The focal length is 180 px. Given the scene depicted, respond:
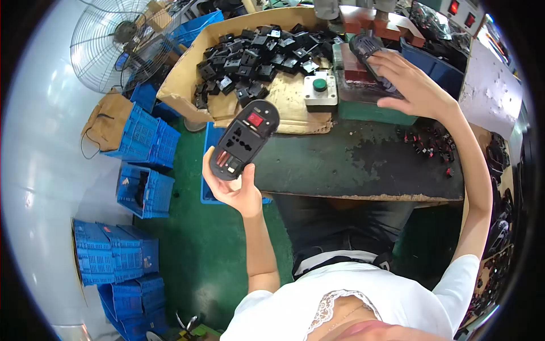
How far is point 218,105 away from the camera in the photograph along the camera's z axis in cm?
43.6

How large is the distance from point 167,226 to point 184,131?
34.48 inches

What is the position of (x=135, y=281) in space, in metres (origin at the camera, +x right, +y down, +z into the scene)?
(-1.121, 0.939, 0.914)

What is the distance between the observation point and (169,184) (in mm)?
1270

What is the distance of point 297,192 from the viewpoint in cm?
33.4

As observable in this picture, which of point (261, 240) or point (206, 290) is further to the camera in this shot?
point (206, 290)

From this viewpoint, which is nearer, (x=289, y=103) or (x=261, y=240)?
(x=261, y=240)

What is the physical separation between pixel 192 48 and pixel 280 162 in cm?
43.8

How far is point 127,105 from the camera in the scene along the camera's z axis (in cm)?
84.9

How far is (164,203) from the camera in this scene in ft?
4.068

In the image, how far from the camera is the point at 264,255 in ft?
1.076

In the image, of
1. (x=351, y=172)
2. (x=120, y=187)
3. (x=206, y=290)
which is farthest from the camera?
(x=120, y=187)

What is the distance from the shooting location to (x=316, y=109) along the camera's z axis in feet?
1.164

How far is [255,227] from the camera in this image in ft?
0.982

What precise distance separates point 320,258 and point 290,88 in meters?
0.426

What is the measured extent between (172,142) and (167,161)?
0.629 ft

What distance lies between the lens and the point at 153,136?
1.161 m

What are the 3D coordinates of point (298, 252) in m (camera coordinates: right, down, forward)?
(0.086, 0.233, 0.449)

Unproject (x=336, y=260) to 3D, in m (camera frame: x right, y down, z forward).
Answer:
(0.162, 0.213, 0.350)

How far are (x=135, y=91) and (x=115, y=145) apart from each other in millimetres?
554

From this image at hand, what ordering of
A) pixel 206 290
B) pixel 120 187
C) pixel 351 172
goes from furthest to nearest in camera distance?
pixel 120 187, pixel 206 290, pixel 351 172

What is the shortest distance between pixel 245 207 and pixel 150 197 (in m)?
1.240
